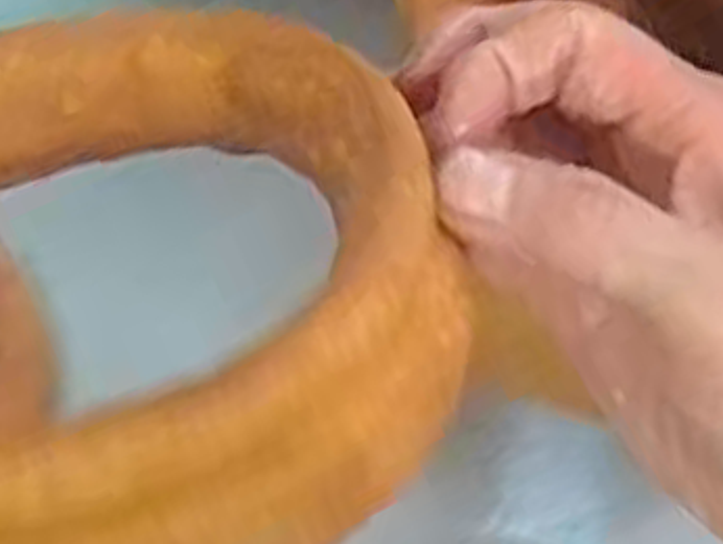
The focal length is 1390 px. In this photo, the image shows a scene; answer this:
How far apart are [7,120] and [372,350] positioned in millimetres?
138

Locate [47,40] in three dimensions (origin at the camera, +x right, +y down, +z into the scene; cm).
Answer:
(-7.3, -5.4, 31.8)

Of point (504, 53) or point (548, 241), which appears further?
point (504, 53)

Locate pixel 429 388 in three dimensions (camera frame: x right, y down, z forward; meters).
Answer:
(0.011, 0.020, 0.237)

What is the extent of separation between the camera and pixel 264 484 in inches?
8.58

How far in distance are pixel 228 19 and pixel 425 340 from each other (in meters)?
0.110

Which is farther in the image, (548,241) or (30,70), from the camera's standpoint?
(30,70)

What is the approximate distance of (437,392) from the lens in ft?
0.783

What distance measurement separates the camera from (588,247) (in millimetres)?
250

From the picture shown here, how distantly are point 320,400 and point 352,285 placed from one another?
0.019 meters

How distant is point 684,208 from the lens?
0.899 feet

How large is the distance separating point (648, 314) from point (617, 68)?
5.7 centimetres

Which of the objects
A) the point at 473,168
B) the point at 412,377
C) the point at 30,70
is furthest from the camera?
the point at 30,70

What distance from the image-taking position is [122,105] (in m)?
0.324

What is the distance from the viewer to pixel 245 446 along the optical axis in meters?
0.213

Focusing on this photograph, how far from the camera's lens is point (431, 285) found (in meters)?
0.242

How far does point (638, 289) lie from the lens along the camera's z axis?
0.250 metres

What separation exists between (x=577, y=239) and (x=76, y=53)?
0.133 metres

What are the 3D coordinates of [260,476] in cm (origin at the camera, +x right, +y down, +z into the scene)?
(-1.6, 3.2, 21.7)

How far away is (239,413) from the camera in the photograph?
211 millimetres

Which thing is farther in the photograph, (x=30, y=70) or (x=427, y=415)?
(x=30, y=70)

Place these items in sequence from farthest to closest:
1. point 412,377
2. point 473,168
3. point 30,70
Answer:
point 30,70 → point 473,168 → point 412,377

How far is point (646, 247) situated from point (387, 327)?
5.3 cm
